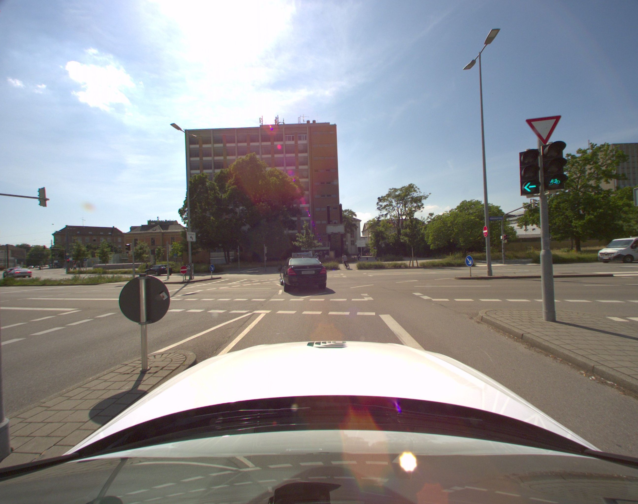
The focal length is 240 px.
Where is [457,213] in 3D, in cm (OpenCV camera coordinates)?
(1761, -482, 3129)

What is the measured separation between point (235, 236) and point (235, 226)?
1.63m

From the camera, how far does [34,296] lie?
13.2 meters

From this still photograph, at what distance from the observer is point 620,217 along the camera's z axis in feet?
92.0

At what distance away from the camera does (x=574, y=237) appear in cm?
3731

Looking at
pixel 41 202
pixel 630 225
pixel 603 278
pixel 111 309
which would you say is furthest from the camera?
pixel 630 225

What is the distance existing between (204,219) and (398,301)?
38.1 metres

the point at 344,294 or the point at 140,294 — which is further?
the point at 344,294

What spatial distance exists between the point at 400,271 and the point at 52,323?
21.0 metres

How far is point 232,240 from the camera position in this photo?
39.3 meters

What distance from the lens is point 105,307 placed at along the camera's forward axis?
834 centimetres

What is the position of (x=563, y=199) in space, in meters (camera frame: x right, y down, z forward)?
(31.82, -6.72, 31.66)

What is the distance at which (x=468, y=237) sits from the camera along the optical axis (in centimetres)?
2930

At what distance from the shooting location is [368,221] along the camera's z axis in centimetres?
6603

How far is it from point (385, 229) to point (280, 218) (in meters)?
34.6

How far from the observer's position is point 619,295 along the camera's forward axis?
22.6ft

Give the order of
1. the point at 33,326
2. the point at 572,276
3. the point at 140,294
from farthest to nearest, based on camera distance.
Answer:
1. the point at 572,276
2. the point at 33,326
3. the point at 140,294

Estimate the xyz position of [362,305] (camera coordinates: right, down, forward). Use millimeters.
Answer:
(1104, 1527, 6783)

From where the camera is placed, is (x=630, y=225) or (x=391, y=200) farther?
(x=391, y=200)

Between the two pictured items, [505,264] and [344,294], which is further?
[505,264]

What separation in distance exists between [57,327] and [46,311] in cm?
358

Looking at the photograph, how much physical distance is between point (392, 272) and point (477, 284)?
1120 cm

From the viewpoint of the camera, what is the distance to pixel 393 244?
58.1m
